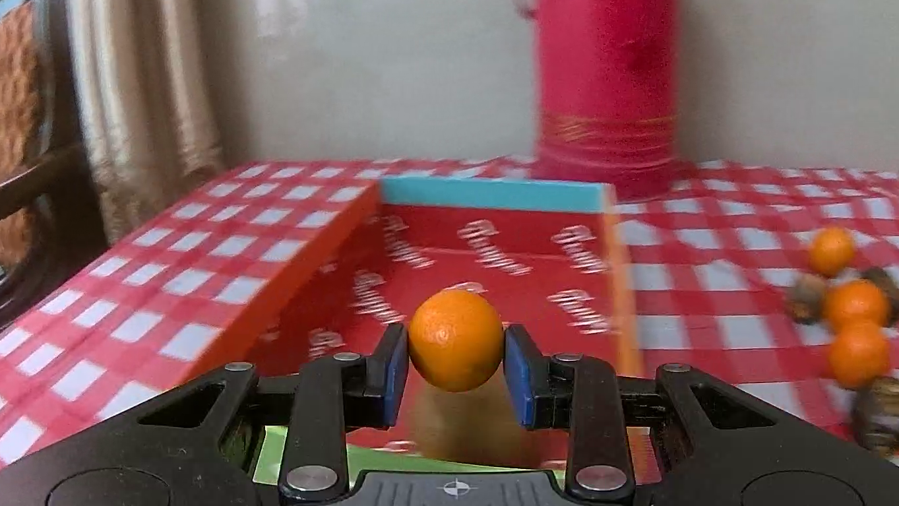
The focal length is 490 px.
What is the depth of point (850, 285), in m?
0.222
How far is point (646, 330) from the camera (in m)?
0.270
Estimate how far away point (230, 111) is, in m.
0.666
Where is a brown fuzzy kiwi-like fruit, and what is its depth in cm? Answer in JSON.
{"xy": [880, 278], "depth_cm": 23.7}
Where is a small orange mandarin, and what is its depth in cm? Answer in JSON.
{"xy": [455, 331], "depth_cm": 13.3}
